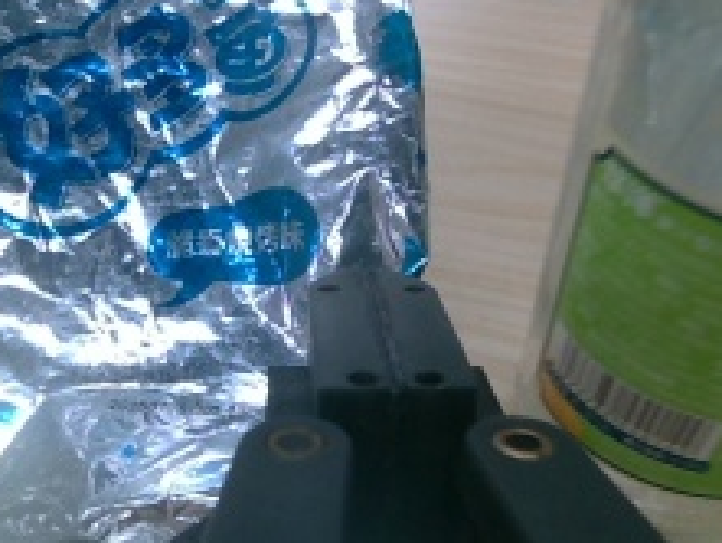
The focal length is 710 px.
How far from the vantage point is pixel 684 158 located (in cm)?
9.4

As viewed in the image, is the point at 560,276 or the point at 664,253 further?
the point at 560,276

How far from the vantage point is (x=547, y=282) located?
5.43 inches

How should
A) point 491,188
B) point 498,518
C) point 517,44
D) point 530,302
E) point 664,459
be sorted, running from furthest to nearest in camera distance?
point 517,44 → point 491,188 → point 530,302 → point 664,459 → point 498,518

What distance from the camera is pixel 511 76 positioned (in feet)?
0.943

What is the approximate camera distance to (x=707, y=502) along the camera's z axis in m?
0.135

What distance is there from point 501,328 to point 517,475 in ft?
0.458

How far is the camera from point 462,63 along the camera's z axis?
0.295m

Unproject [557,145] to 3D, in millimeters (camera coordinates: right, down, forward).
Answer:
(68, -44, 257)

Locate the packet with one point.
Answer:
[102,201]

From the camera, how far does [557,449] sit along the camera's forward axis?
0.233 feet

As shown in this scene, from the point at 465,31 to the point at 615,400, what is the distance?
0.224 metres

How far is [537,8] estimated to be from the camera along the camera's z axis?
32.2 centimetres

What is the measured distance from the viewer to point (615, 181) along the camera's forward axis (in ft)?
0.342

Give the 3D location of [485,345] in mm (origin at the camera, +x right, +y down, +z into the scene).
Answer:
(34, 21, 202)

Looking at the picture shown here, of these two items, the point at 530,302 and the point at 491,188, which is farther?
the point at 491,188

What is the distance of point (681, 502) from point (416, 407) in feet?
0.272

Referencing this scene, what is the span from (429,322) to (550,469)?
0.030 meters
